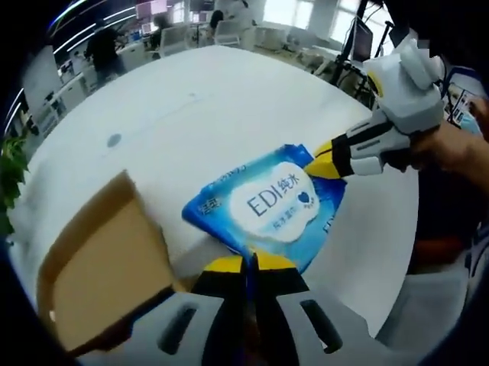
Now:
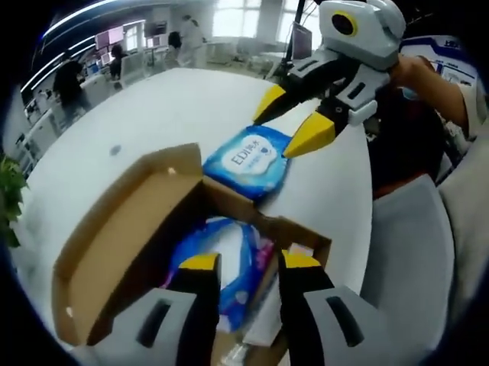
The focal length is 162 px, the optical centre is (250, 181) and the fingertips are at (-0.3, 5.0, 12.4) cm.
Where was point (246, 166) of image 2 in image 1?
[269, 223]
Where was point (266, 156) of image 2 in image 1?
[304, 210]
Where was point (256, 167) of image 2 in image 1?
[285, 228]
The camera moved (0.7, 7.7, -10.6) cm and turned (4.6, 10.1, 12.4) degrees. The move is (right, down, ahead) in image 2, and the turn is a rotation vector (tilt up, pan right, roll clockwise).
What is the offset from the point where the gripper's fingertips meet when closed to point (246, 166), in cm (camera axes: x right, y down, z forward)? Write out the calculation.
In image 1: (269, 223)
Lens distortion: small
Corrected for the turn = (269, 223) rotated by (-4.6, -10.1, -12.4) degrees = (251, 235)
Disparity in y = 235 − 166 = 69 px
Pixels from centre = 235 − 181 = 54 px
Depth = (focal length × move down − pixels from centre × move ahead) / disparity = (162 × 7.7 − 54 × (-10.6)) / 69 = (1247.4 − (-572.4)) / 69 = 1819.8 / 69 = 26.4 cm
Right of the camera = (x − centre x) × depth / focal length = (246 − 250) × 26.4 / 162 = -0.7 cm
Down from the camera = (y − centre y) × depth / focal length = (166 − 181) × 26.4 / 162 = -2.4 cm
Offset = (right, down, depth) − fingertips = (-0.7, -2.4, 26.4) − (-0.3, 5.0, 12.4) = (-0.4, -7.4, 14.0) cm
Would the fingertips close on that exact spot? no
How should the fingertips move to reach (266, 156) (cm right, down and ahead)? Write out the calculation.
In image 1: (304, 210)
Lens distortion: small
Corrected for the turn = (304, 210) rotated by (-4.6, -10.1, -12.4) degrees = (281, 213)
Disparity in y = 213 − 156 = 57 px
Pixels from centre = 213 − 181 = 32 px
Depth = (focal length × move down − pixels from centre × move ahead) / disparity = (162 × 7.7 − 32 × (-10.6)) / 57 = (1247.4 − (-339.2)) / 57 = 1586.6 / 57 = 27.8 cm
Right of the camera = (x − centre x) × depth / focal length = (266 − 250) × 27.8 / 162 = 2.7 cm
Down from the camera = (y − centre y) × depth / focal length = (156 − 181) × 27.8 / 162 = -4.3 cm
Offset = (right, down, depth) − fingertips = (2.7, -4.3, 27.8) − (-0.3, 5.0, 12.4) = (3.0, -9.3, 15.4) cm
Would the fingertips close on that exact spot? no
